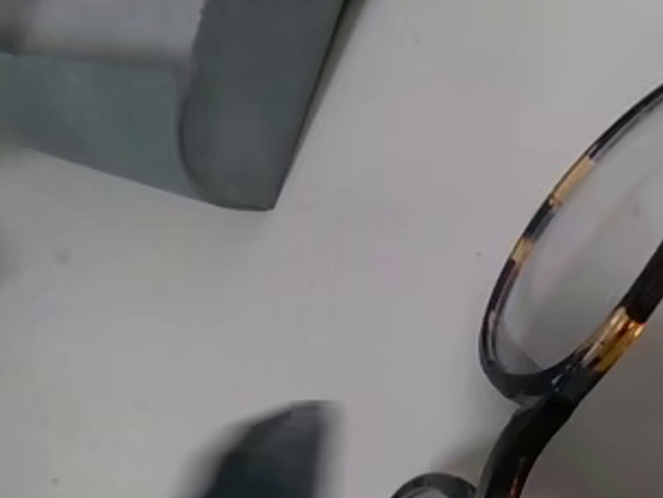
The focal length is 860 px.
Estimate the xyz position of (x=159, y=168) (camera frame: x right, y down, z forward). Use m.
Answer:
(-0.034, -0.016, 0.181)

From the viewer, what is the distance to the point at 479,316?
137mm

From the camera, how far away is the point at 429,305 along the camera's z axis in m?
0.144

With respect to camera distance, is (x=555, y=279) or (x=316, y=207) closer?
(x=555, y=279)

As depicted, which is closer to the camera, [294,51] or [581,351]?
[581,351]

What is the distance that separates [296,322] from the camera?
0.164 metres

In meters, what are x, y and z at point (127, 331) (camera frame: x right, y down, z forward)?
(-0.046, 0.019, 0.198)

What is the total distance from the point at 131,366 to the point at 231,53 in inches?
2.76

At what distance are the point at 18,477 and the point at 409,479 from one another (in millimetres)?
113

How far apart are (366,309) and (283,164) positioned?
45mm

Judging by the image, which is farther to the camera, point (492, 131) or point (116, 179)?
point (116, 179)

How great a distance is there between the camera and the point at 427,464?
0.434 feet

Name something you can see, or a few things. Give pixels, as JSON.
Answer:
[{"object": "glasses", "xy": [538, 425]}]

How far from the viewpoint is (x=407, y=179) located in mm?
159

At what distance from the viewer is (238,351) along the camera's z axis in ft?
0.564

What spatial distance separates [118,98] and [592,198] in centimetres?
9.9

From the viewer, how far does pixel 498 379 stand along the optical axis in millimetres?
125

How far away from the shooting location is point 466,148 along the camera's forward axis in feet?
0.500
